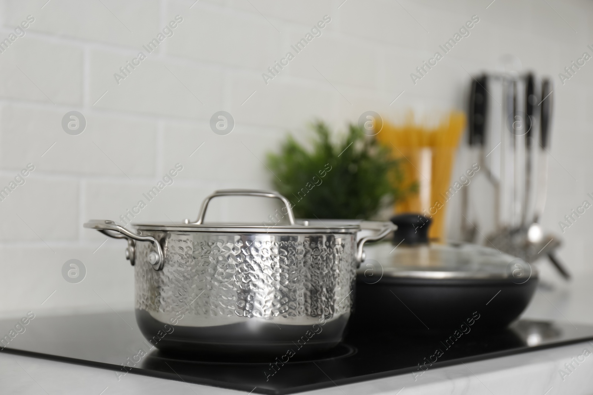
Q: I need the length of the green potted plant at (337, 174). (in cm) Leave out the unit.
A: 24.8
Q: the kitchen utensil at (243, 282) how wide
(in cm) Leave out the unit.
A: 21.1
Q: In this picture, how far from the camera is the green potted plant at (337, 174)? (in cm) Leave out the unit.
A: 159.3
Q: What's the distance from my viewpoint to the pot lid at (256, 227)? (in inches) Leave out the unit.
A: 36.4
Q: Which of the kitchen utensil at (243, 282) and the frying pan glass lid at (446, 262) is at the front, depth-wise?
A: kitchen utensil
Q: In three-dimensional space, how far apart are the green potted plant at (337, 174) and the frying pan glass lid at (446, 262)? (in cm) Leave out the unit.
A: 43.9
